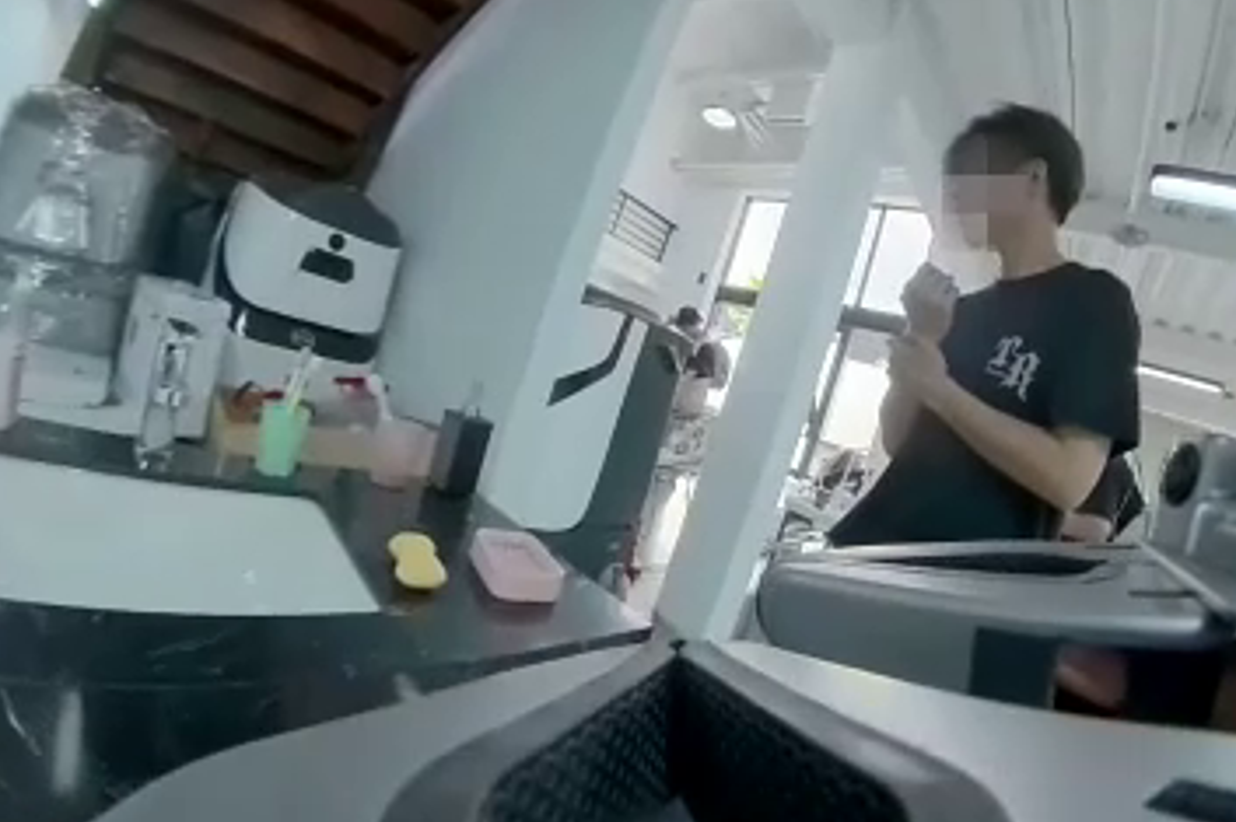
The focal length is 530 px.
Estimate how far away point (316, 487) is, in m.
0.65
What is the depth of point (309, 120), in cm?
202.5
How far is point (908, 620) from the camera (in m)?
0.10
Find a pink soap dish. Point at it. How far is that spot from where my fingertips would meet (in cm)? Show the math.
Where the fingertips would meet: at (707, 629), depth: about 11.0 cm
Pink soap dish: at (512, 561), depth: about 59.6 cm
Ahead = object depth - fingertip depth = 59.6 - 11.0 = 48.6 cm
Right of the fingertips: about -19.6 cm
Down from the fingertips: about 15.5 cm
Straight-line distance = sqrt(ahead^2 + right^2 + down^2) = sqrt(48.6^2 + (-19.6)^2 + 15.5^2) = 54.6 cm
